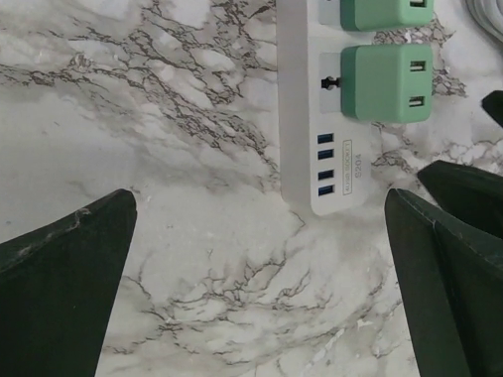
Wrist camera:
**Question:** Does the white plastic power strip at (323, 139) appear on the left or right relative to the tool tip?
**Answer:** Right.

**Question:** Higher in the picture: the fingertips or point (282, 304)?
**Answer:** The fingertips.

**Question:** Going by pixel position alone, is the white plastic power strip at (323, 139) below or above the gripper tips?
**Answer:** Above.

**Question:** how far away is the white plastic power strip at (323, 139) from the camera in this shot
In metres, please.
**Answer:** 0.250m.

